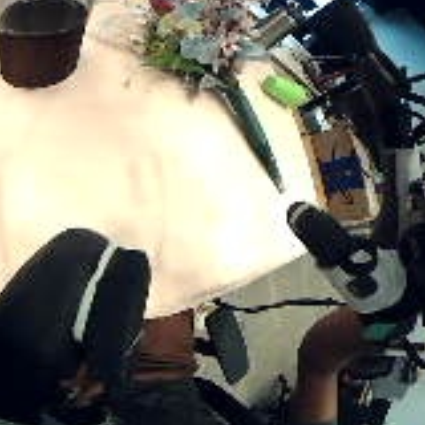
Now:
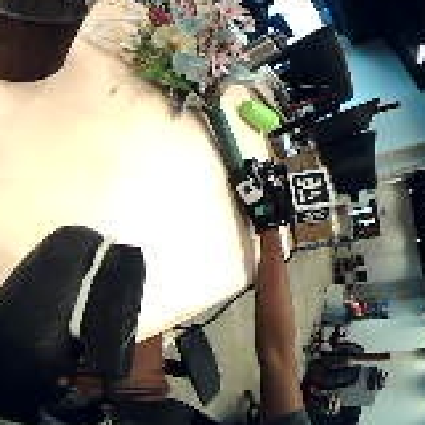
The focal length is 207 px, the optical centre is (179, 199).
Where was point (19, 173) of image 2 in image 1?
[47, 169]
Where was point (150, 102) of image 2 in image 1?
[165, 89]
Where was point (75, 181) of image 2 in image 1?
[98, 171]
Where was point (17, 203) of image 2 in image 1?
[47, 195]
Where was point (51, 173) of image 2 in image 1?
[76, 166]
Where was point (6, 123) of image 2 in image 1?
[31, 127]
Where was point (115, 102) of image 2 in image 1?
[131, 93]
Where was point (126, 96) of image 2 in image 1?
[141, 87]
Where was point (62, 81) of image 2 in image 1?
[79, 80]
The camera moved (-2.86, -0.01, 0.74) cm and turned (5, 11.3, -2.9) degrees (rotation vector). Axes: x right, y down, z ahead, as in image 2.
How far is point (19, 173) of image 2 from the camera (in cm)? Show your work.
Same point in image 1: (47, 169)
Lens distortion: too large to triangulate
Depth ~ 17.6 cm
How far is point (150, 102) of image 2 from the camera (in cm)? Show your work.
Same point in image 1: (165, 89)
Lens distortion: too large to triangulate
Depth ~ 30.4 cm
